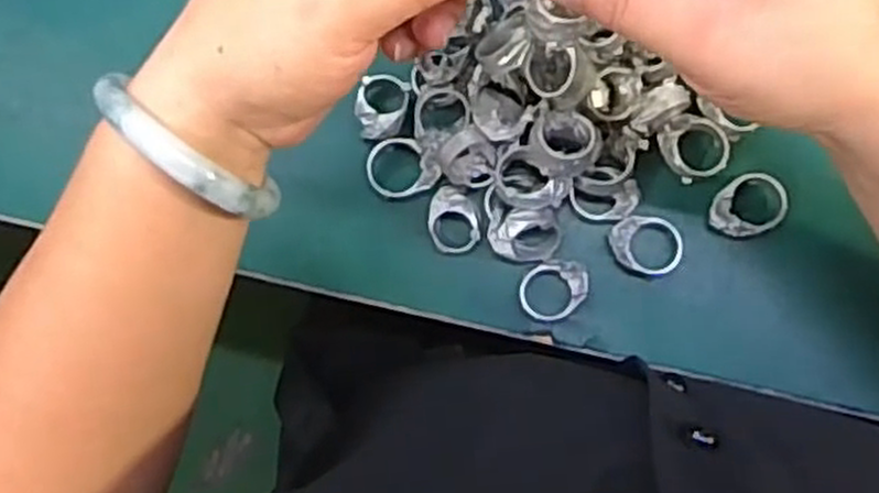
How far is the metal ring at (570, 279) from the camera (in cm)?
36.4
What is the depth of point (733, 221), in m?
0.354
